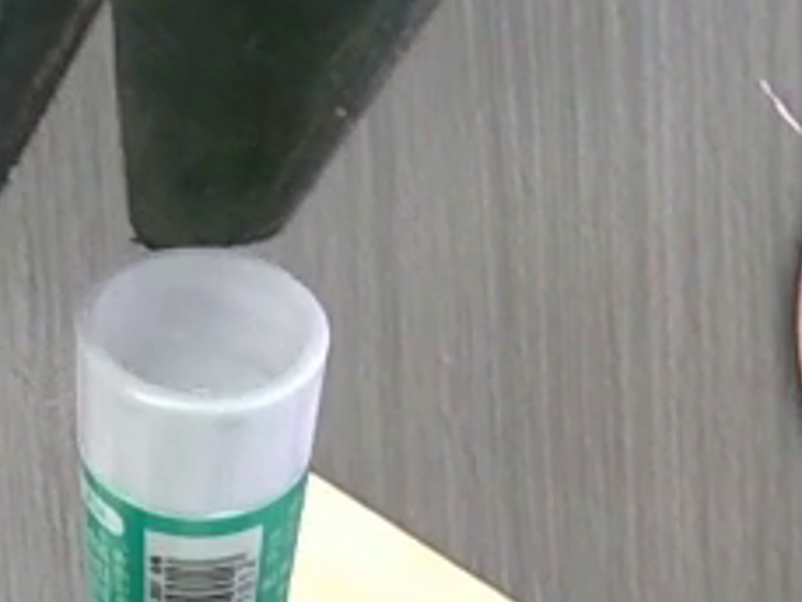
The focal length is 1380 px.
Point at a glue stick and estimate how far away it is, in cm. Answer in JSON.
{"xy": [204, 344], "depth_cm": 10.8}
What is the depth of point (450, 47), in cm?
42.9
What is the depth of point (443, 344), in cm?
43.5
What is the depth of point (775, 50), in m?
0.454
